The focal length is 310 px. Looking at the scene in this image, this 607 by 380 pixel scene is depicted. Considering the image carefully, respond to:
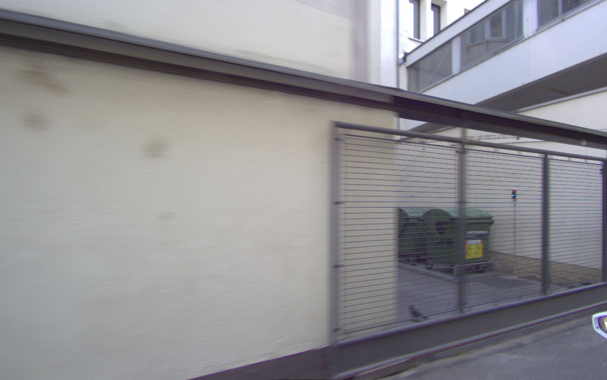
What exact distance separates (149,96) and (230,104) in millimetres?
510

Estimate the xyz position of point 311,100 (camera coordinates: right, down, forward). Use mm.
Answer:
(46, -687, 2440)

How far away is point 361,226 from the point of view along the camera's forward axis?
2620mm

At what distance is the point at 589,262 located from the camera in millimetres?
5781

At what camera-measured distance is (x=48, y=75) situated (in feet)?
5.67

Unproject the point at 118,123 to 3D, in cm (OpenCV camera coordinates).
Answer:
(-113, -40, 188)

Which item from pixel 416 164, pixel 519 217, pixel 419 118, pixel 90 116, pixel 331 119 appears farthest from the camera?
pixel 416 164

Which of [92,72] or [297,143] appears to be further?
[297,143]

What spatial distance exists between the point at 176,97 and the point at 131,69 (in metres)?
0.28

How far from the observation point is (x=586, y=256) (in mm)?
5799

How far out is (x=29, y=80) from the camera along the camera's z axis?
66.7 inches

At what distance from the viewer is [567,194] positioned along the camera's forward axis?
20.0 feet

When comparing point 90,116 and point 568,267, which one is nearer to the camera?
point 90,116

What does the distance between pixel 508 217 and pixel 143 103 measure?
7.79m

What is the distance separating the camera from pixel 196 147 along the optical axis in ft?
6.82

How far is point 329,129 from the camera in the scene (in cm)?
244

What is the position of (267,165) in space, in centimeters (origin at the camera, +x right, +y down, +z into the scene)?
(-28, -19, 229)

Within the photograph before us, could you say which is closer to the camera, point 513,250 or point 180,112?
point 180,112

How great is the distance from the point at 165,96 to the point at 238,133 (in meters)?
0.51

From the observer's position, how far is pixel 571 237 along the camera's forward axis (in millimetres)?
5824

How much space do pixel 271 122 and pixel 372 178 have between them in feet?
3.30

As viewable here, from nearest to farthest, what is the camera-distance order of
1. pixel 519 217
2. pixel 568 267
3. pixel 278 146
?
pixel 278 146 → pixel 568 267 → pixel 519 217

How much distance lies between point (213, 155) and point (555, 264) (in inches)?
284
